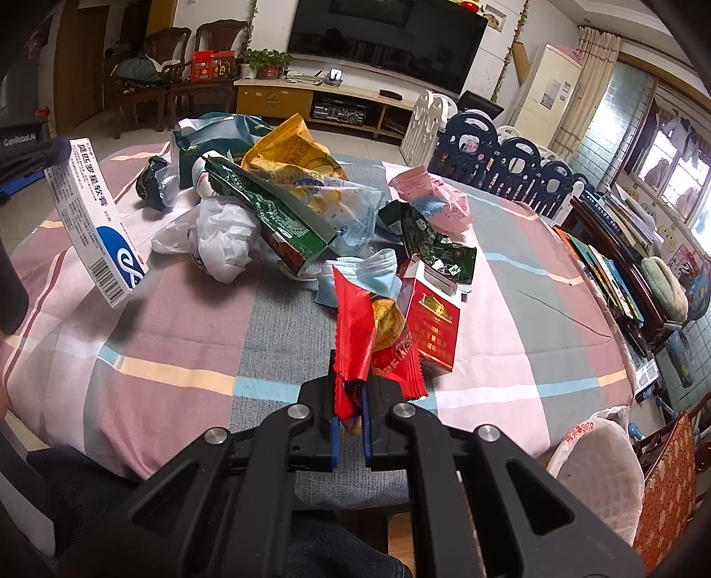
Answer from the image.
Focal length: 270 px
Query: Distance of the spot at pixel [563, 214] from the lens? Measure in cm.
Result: 159.1 cm
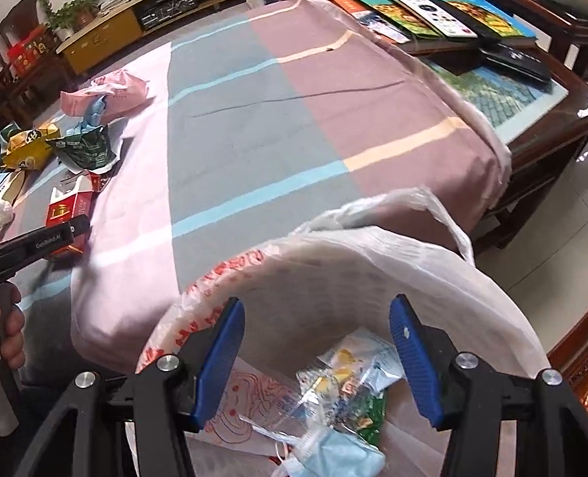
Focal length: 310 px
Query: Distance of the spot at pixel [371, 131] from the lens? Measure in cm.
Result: 25.5 cm
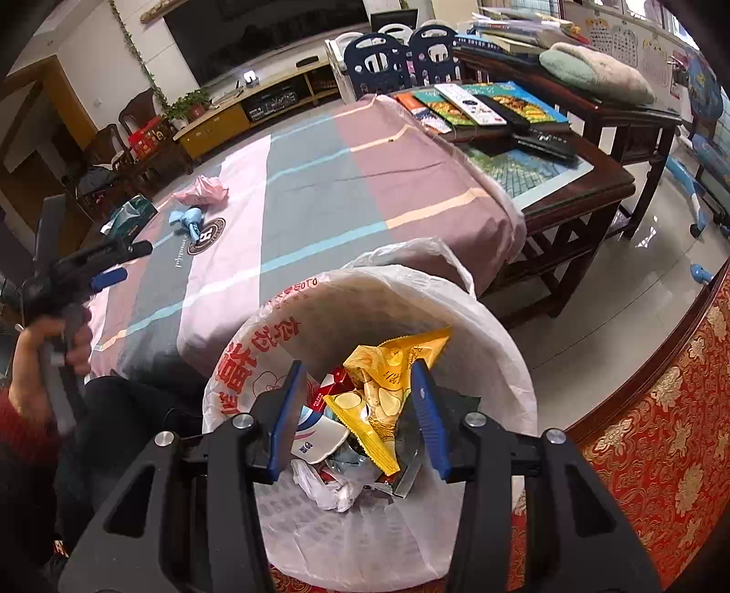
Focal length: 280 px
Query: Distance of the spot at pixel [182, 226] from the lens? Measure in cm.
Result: 45.3 cm
